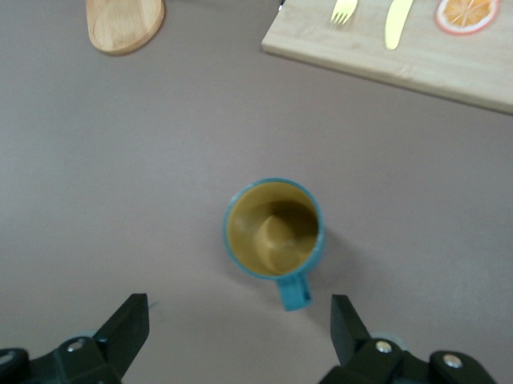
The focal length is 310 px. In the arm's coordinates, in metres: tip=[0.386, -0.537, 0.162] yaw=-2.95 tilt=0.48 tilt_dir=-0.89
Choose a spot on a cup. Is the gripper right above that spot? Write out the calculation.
Cup: at (273, 230)
Where the gripper would land: (289, 306)
Error right in the picture ≈ -0.013 m
Error up in the picture ≈ 0.080 m
Picture right, in the arm's axes = (cos(yaw), sin(yaw)) = (cos(-2.95), sin(-2.95)) = (-0.982, -0.190)
Picture up, in the arm's axes = (-sin(yaw), cos(yaw)) = (0.190, -0.982)
Move = error right × picture right + error up × picture up = -0.013 × (-0.982, -0.190) + 0.080 × (0.190, -0.982) = (0.028, -0.076) m
New position = tip + move = (0.386, -0.537) + (0.028, -0.076) = (0.414, -0.613) m
Length of the move = √(0.028² + (-0.076)²) = 0.081 m
Lined up (within 0.02 m)? 0.081 ≥ 0.02, so no
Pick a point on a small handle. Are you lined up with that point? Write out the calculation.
Small handle: at (292, 287)
Where the gripper would land: (289, 306)
Error right in the picture ≈ 0.017 m
Error up in the picture ≈ 0.015 m
Picture right, in the arm's axes = (cos(yaw), sin(yaw)) = (cos(-2.95), sin(-2.95)) = (-0.982, -0.190)
Picture up, in the arm's axes = (-sin(yaw), cos(yaw)) = (0.190, -0.982)
Move = error right × picture right + error up × picture up = 0.017 × (-0.982, -0.190) + 0.015 × (0.190, -0.982) = (-0.014, -0.018) m
New position = tip + move = (0.386, -0.537) + (-0.014, -0.018) = (0.372, -0.555) m
Length of the move = √((-0.014)² + (-0.018)²) = 0.023 m
Lined up (within 0.02 m)? 0.023 ≥ 0.02, so no
